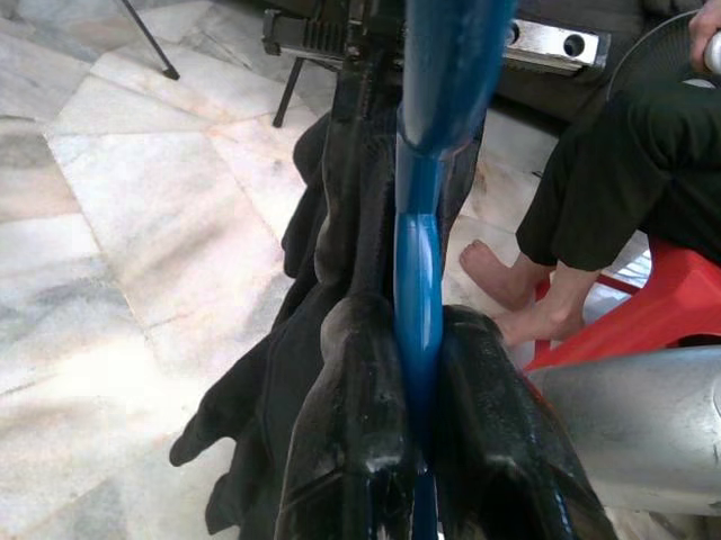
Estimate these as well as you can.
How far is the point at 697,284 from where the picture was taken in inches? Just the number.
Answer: 25.8
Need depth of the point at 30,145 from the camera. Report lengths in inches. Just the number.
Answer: 37.9
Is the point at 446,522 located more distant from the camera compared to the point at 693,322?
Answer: nope
